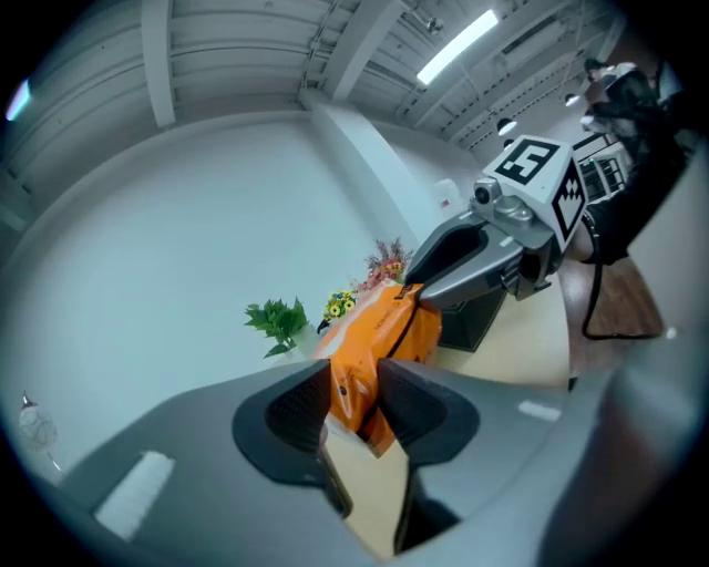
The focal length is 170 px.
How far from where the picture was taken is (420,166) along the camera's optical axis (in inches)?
87.11

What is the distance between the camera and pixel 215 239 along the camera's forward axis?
0.813m

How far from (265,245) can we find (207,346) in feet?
2.271

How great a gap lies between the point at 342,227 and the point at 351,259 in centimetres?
26.2

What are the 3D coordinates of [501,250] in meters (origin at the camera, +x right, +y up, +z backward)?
(0.124, 0.026, -0.113)

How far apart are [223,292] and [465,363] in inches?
43.50

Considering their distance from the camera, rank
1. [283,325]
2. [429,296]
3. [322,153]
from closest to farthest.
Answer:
1. [429,296]
2. [283,325]
3. [322,153]

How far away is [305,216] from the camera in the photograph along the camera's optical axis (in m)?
1.117

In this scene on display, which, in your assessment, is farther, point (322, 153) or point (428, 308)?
point (322, 153)

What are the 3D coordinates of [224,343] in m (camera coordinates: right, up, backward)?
(-0.739, -0.359, -0.778)

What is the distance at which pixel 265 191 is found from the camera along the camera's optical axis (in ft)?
3.259

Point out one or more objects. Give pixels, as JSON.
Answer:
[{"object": "pack", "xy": [382, 331]}]

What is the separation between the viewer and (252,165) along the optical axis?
957 millimetres

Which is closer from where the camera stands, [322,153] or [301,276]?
[301,276]

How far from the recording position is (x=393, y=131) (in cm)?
210.5

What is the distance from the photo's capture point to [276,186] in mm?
1038

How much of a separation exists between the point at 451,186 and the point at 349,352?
1952 mm

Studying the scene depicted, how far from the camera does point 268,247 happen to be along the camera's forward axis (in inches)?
38.32
